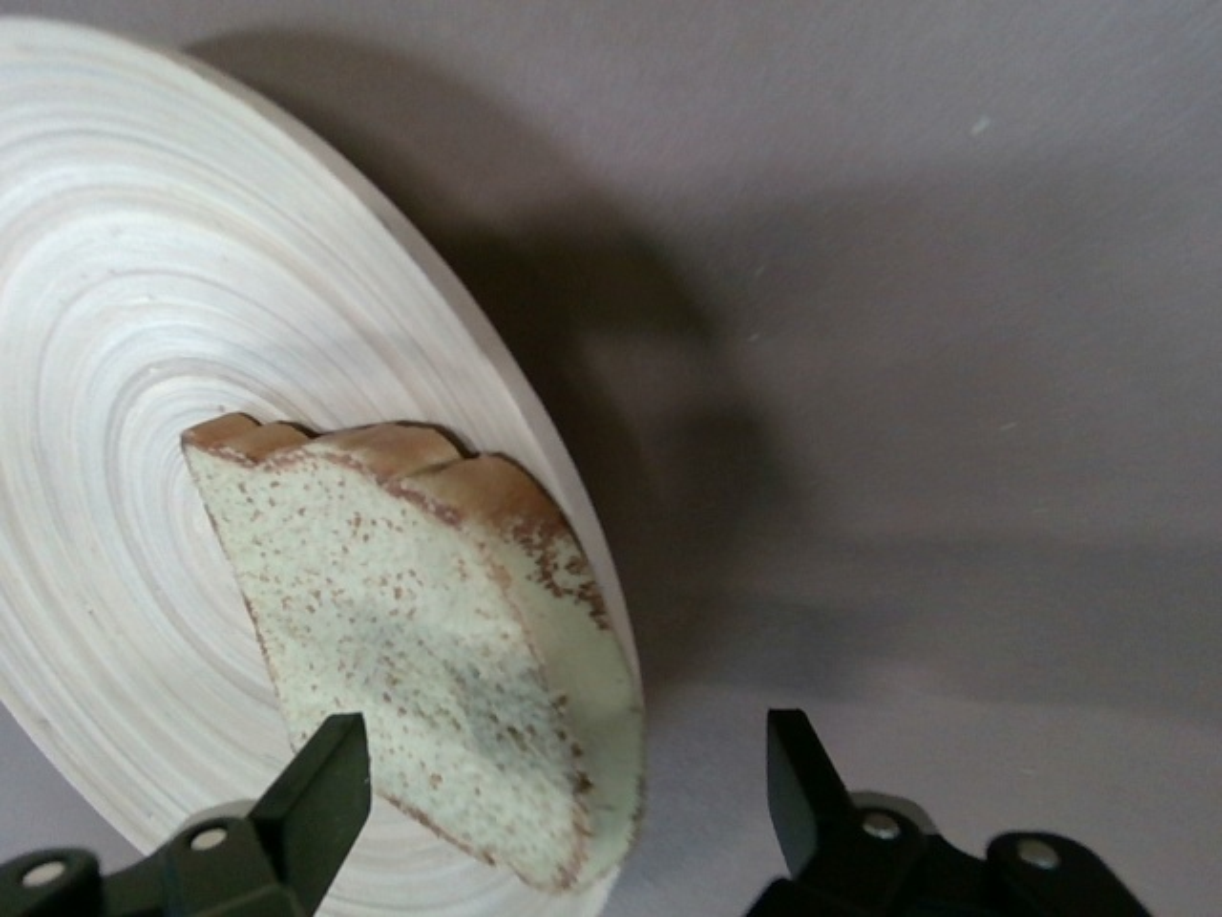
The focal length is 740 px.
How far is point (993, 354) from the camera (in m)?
0.143
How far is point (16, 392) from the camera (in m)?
0.249
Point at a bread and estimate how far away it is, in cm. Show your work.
Position in the image: (417, 581)
Edges: (357, 430), (528, 881)
Span in pixels = √((528 − 357)² + (881 − 430)²) = 482 px
True span ≈ 11.3 cm
Distance from the camera = focal length × true span ÷ span in pixels = 740 × 11.3 ÷ 482 = 17.3 cm
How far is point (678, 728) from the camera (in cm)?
21.2
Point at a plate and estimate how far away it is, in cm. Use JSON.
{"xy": [201, 266], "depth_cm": 19.1}
